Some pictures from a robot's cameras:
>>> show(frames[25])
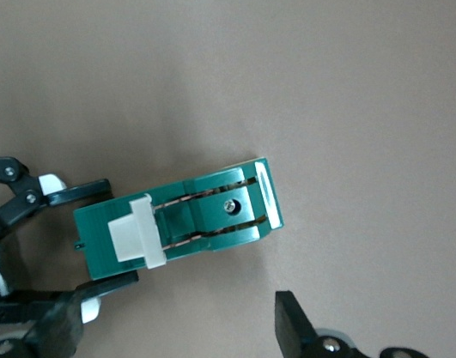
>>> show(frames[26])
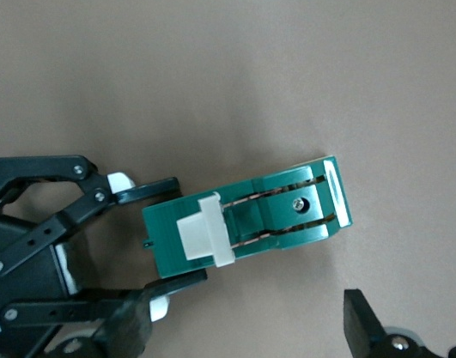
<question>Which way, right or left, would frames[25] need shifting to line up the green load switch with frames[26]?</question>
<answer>Right.</answer>
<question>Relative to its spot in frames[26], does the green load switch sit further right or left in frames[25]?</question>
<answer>Left.</answer>
